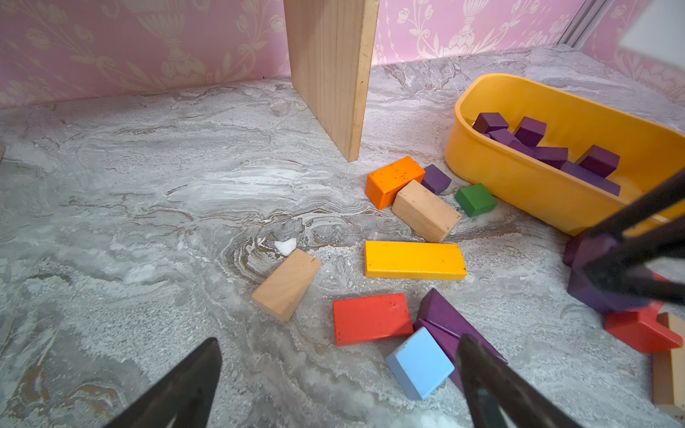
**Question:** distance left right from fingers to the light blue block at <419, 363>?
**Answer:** 53 millimetres right

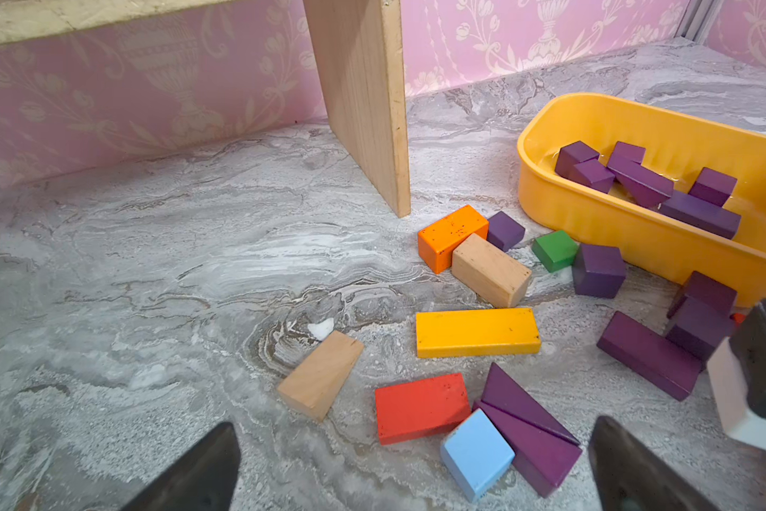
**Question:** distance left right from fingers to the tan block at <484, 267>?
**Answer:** 55 millimetres right

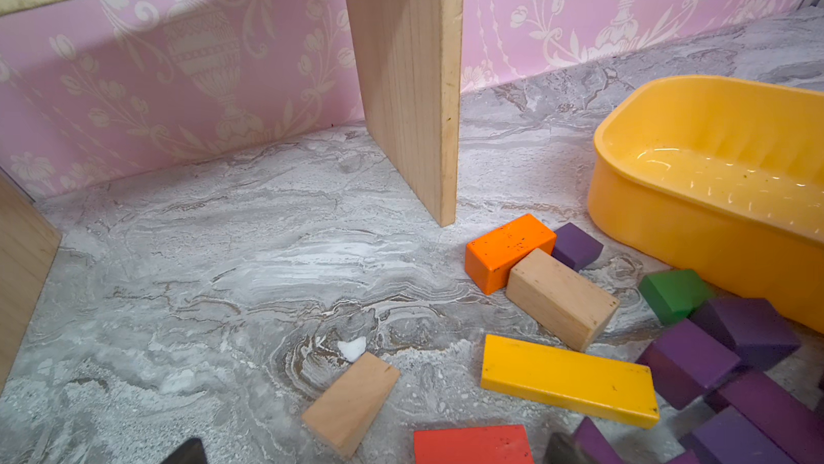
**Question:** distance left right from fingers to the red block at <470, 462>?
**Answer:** 48 millimetres right

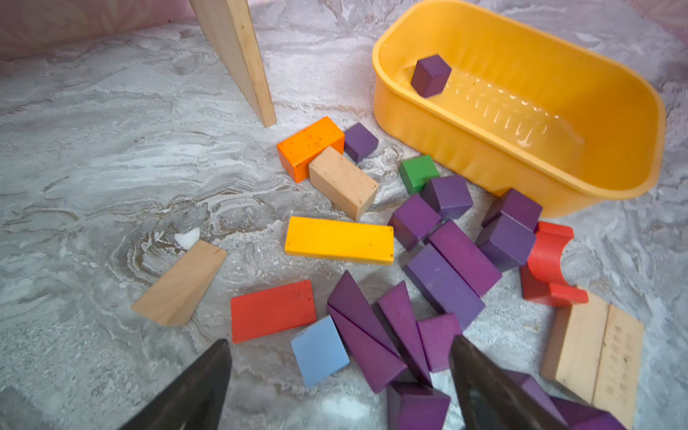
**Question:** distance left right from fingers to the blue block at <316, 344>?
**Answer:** 16 millimetres left

